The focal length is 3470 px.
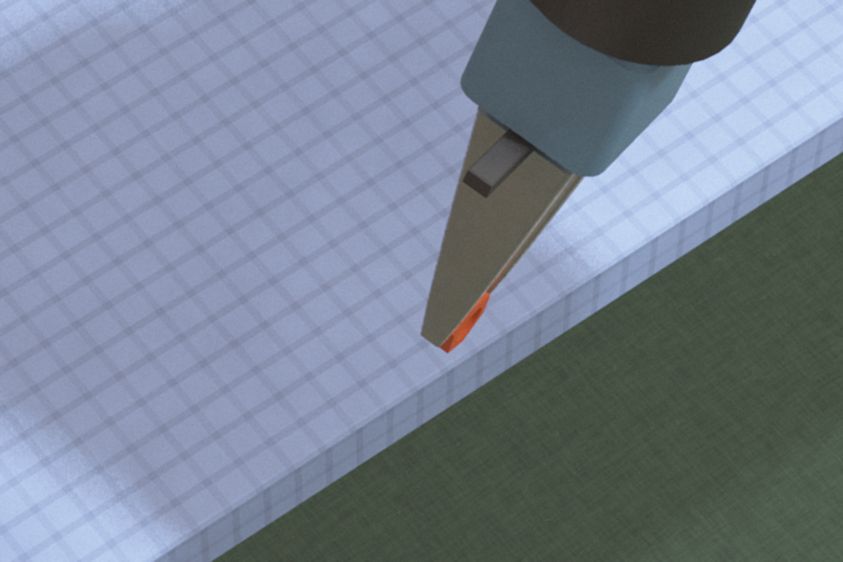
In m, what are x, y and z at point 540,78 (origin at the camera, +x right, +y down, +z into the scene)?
(0.032, -0.055, 0.946)

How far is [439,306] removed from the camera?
103.2 centimetres

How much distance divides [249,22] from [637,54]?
0.404m

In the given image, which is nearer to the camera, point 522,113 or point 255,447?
point 522,113

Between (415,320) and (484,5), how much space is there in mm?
143

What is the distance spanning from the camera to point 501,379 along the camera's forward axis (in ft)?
7.038

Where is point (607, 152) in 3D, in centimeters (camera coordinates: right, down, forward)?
(5.1, -3.5, 95.3)

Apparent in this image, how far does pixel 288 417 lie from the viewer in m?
1.212

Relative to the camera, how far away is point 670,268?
219.1cm

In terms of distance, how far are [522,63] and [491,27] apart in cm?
1.3

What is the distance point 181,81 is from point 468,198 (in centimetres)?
31.3

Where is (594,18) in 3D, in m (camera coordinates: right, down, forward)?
(0.046, -0.069, 0.915)

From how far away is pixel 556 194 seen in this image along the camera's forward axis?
0.978m

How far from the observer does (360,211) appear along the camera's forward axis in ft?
4.131

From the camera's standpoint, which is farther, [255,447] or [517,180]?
[255,447]

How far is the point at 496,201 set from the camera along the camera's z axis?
992mm

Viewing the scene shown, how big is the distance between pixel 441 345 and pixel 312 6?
287 mm

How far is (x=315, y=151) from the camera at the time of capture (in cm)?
127.3

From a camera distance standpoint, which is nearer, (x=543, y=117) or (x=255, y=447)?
(x=543, y=117)

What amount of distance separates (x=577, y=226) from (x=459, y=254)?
0.248 m

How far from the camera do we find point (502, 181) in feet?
3.146
